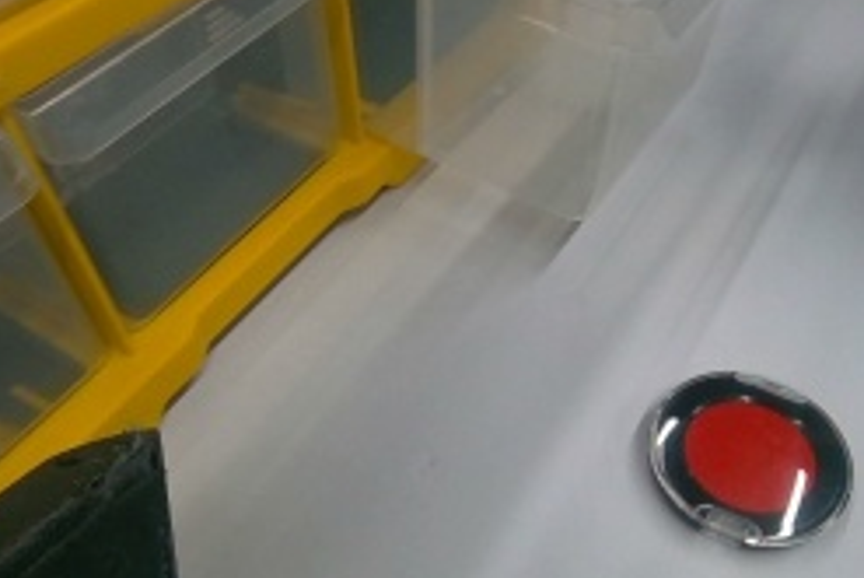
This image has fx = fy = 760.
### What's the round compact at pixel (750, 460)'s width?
about 6.0 centimeters

